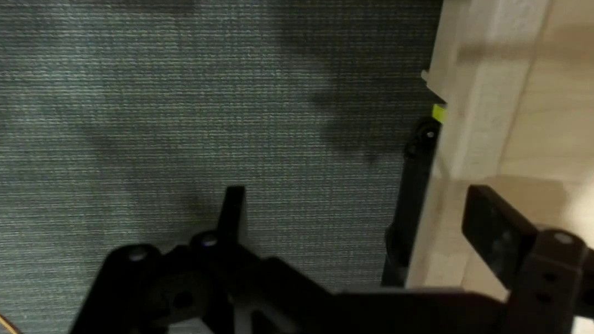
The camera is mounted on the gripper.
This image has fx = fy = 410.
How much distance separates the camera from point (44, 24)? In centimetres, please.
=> 76.2 centimetres
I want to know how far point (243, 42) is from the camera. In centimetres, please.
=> 81.0 centimetres
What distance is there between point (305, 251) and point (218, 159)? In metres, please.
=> 0.345 metres
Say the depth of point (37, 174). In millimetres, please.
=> 907 millimetres
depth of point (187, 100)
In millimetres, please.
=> 856 millimetres
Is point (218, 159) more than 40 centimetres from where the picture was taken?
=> yes
